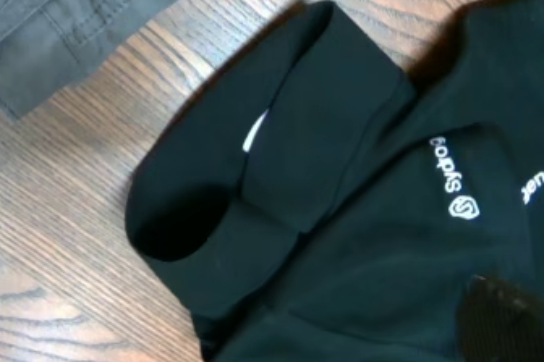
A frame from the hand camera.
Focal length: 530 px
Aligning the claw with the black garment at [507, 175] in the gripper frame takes 18.2 cm to the right and 10.8 cm down.
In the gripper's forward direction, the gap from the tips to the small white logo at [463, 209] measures 18.2 cm.
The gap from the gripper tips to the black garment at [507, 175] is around 29.2 cm.
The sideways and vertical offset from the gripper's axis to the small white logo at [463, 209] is 14.9 cm to the right and 11.9 cm down.
